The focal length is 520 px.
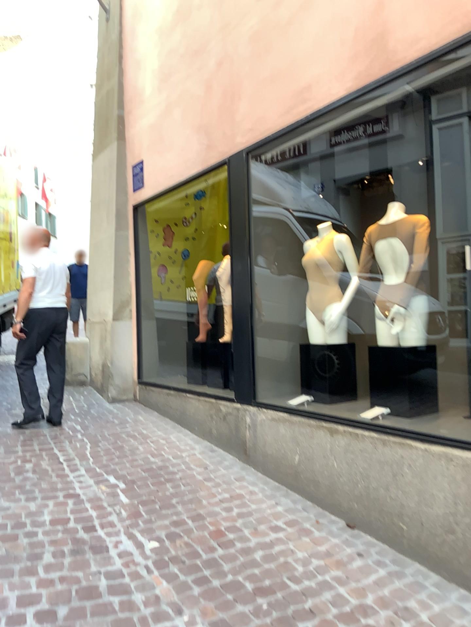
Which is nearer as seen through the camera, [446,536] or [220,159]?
[446,536]

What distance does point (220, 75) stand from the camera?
3918 millimetres

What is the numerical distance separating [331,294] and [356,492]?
4.23ft

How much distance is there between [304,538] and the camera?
2707 millimetres

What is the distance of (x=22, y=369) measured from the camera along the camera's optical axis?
431 centimetres

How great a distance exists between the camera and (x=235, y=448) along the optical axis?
3834mm

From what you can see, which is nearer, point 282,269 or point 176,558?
point 176,558

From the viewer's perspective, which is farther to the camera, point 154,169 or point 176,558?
point 154,169

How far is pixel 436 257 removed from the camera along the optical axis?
3.30 m

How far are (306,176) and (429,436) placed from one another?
7.39ft

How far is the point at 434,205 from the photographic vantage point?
3295 millimetres

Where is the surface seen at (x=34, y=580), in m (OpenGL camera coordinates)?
(-0.88, -1.17, -2.27)

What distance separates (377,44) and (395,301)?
1358 mm

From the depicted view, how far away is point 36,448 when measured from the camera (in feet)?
12.6

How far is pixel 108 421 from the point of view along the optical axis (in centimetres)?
454

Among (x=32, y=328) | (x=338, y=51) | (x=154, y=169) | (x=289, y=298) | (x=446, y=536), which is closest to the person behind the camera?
(x=446, y=536)

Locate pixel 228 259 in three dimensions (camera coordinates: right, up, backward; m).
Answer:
(-0.06, 0.37, -3.70)

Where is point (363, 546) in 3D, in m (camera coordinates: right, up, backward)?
(0.65, -1.20, -2.66)

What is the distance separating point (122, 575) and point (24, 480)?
49.4 inches

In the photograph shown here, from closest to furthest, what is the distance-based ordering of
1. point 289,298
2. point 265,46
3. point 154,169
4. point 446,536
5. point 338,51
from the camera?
point 446,536, point 338,51, point 265,46, point 289,298, point 154,169

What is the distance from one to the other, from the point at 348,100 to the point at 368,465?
6.53ft

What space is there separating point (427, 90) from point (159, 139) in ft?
8.78

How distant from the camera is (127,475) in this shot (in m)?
3.43
